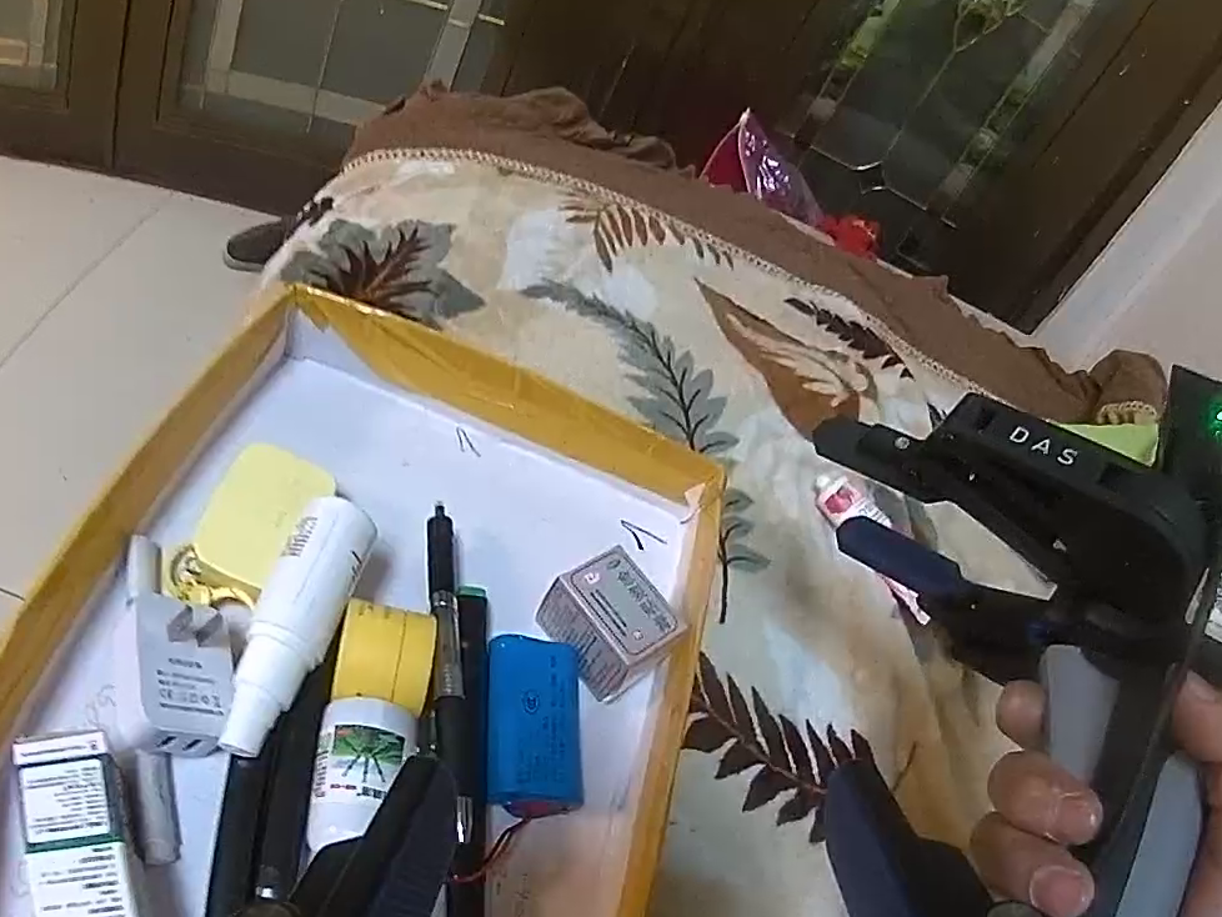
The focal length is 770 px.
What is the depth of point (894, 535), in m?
0.292
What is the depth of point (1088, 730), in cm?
18.0
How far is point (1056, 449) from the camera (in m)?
0.186
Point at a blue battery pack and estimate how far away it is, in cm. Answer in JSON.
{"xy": [532, 715], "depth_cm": 27.2}
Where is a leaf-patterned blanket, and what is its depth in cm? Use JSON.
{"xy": [774, 723], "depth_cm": 34.5}
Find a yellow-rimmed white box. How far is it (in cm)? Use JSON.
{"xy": [199, 474], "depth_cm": 28.7}
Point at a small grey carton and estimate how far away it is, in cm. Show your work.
Location: (611, 609)
Edge pixels: (569, 570), (648, 671)
Span in pixels = √((648 - 569)² + (671 - 570)²) = 128 px
Real span ≈ 4.9 cm
Distance from the camera = focal length × real span / span in pixels = 770 × 4.9 / 128 = 29.5 cm
